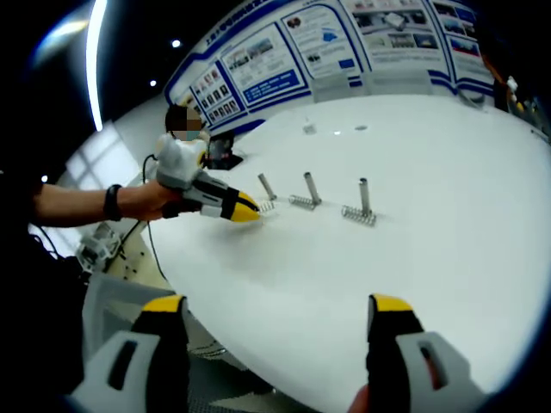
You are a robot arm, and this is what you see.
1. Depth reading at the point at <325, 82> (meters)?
1.57 m
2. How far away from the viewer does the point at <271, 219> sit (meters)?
0.32 m
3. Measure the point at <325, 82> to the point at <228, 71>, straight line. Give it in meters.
1.65 m
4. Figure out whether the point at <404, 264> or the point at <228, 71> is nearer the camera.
The point at <404, 264>
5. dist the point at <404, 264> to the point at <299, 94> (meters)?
2.50 m
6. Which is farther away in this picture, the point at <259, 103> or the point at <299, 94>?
The point at <259, 103>
